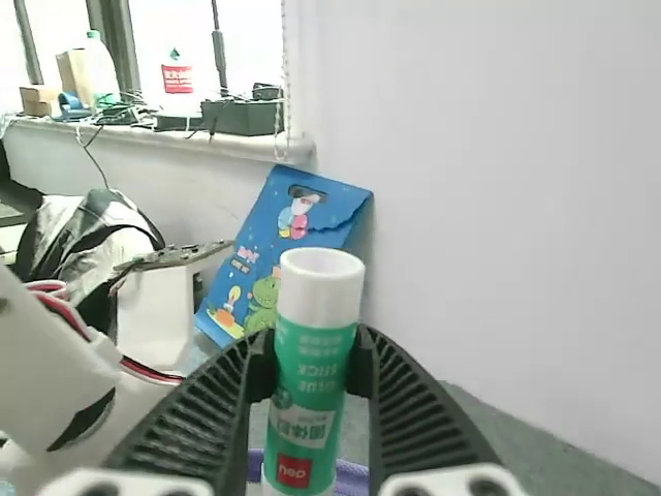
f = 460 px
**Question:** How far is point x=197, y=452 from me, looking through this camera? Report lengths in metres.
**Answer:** 0.082

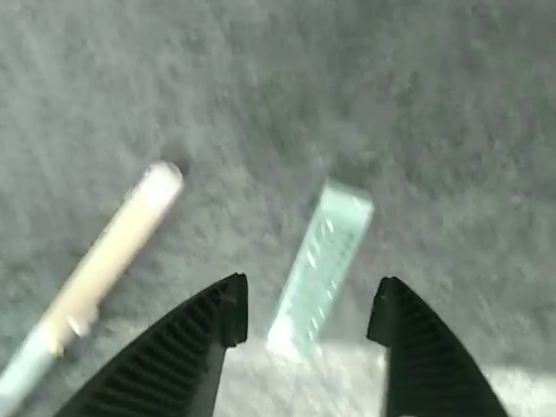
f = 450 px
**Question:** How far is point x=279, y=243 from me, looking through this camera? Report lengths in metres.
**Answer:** 0.158

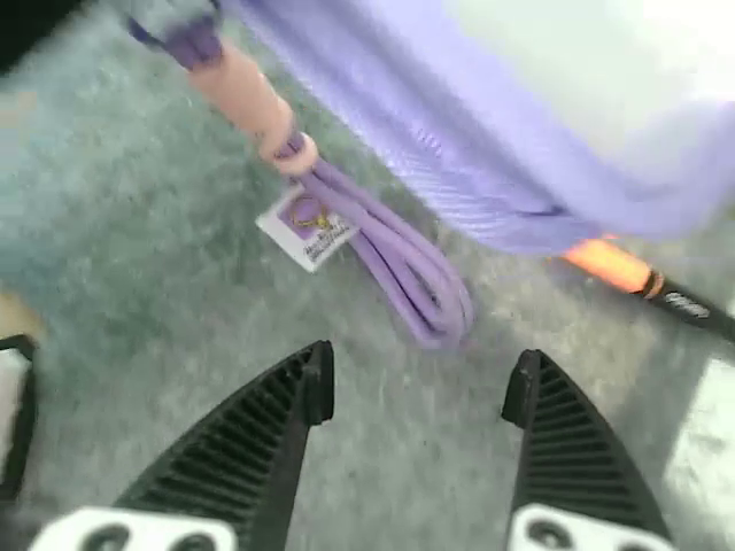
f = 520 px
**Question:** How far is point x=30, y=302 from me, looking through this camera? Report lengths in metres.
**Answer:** 0.202

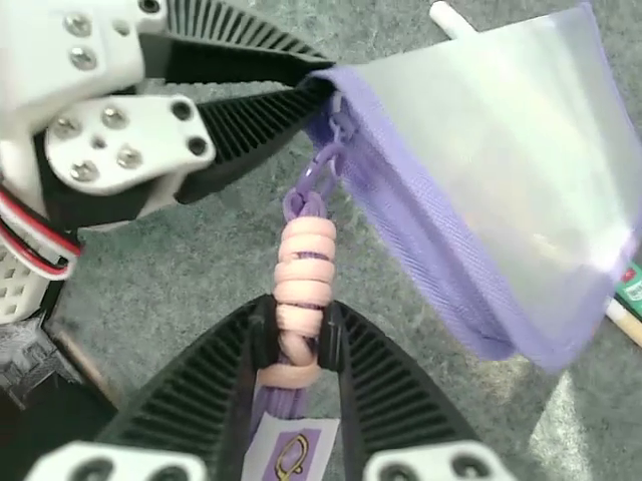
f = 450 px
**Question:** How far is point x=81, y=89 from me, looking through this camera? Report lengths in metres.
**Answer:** 0.099

